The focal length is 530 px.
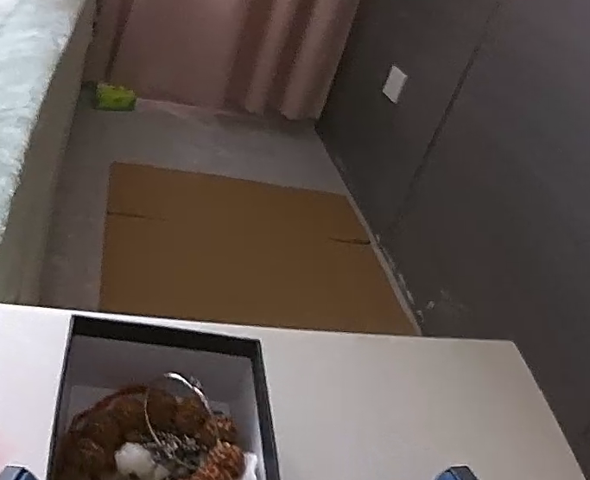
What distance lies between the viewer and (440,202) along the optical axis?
1.168 m

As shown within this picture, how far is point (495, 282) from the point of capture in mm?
972

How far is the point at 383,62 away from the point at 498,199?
64.8cm

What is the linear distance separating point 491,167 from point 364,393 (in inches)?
31.15

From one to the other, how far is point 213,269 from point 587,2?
0.921m

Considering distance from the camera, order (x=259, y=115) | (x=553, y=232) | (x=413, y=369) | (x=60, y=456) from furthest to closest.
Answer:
1. (x=259, y=115)
2. (x=553, y=232)
3. (x=413, y=369)
4. (x=60, y=456)

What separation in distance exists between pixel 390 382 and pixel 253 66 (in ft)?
4.656

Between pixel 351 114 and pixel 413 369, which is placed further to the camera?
pixel 351 114

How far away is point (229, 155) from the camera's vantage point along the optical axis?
1.534 meters

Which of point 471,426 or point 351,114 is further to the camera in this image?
point 351,114

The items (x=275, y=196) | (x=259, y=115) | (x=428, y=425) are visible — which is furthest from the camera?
(x=259, y=115)

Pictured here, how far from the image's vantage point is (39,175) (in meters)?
0.611

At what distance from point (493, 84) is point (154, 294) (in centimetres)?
81.2

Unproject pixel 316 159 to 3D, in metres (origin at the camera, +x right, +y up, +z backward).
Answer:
(0.071, 0.258, -1.699)

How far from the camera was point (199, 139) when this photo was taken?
5.122 ft

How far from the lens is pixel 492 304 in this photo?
97.0cm

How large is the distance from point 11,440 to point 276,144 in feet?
4.981

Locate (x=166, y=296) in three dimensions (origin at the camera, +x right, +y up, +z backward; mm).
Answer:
(-246, -106, -999)

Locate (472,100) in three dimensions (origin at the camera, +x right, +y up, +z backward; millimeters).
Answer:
(387, 310, -1095)

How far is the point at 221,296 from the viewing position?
1.048 metres

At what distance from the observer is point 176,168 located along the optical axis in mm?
1389

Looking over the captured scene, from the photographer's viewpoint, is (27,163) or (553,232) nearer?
(27,163)

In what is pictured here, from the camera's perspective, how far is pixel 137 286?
0.992m
